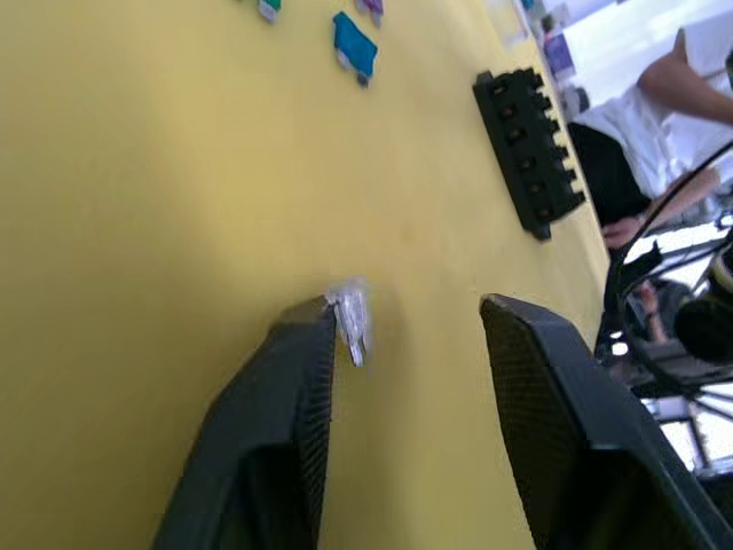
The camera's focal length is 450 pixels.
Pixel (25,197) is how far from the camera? 0.06 metres
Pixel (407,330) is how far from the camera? 0.12 metres
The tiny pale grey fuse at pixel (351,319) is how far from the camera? 0.10 metres
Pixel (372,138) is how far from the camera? 0.15 metres
